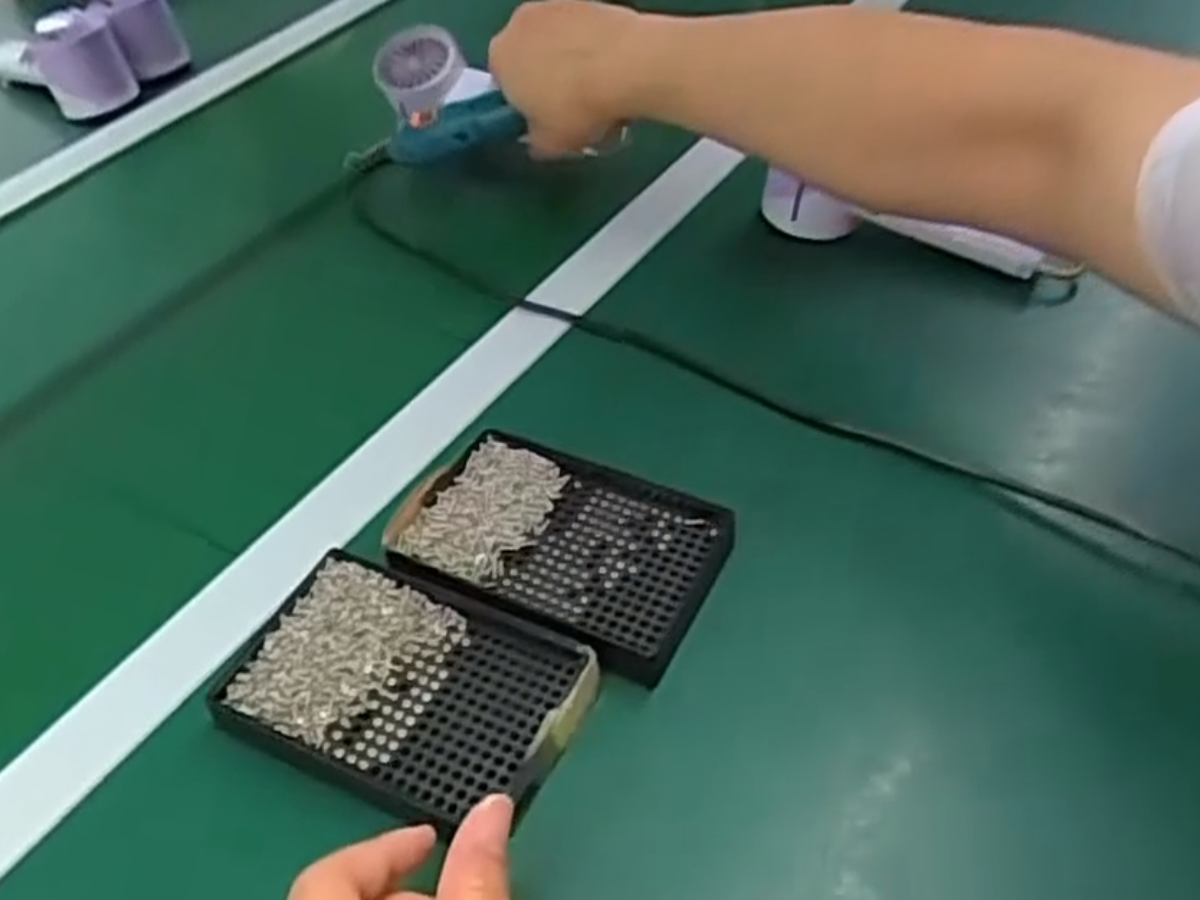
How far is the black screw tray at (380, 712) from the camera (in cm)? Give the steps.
Endpoints: (263, 625), (551, 772)
True span: about 13.4 cm
Span in the image = sqrt((551 - 263)^2 + (772 - 625)^2) = 323 px
Focal length: about 1040 px
Depth = focal length * true span / span in the image = 1040 * 13.4 / 323 = 43.1 cm
